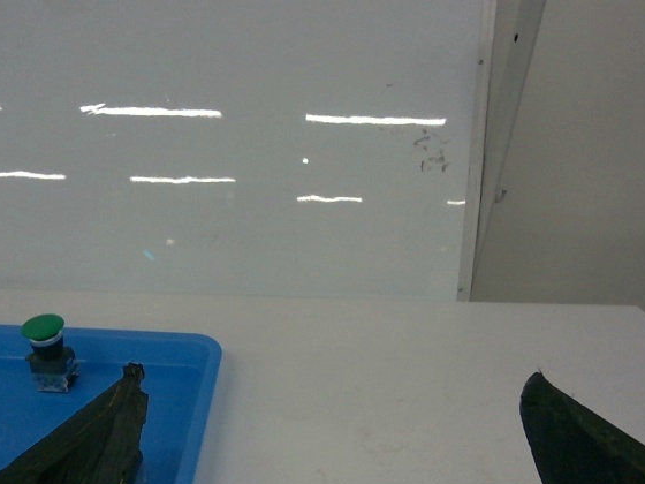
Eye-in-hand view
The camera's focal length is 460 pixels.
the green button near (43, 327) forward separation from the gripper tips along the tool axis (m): 0.28
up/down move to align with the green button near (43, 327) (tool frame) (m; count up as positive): -0.18
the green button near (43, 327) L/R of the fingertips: left
